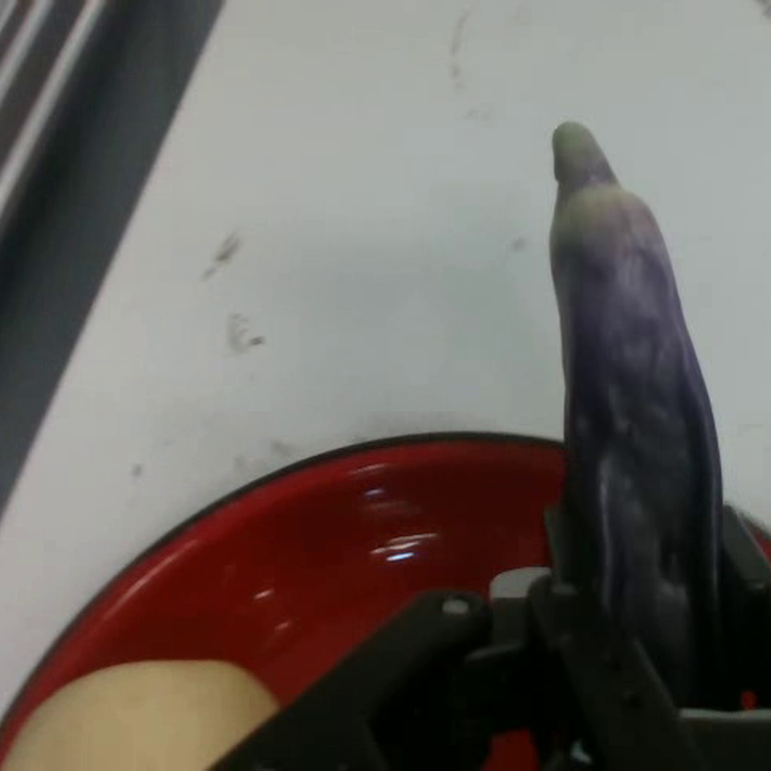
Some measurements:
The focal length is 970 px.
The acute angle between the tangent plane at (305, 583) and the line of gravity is 53°.
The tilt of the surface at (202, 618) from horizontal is 53°.
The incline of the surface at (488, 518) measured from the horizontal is 49°.
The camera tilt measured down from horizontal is 59°.
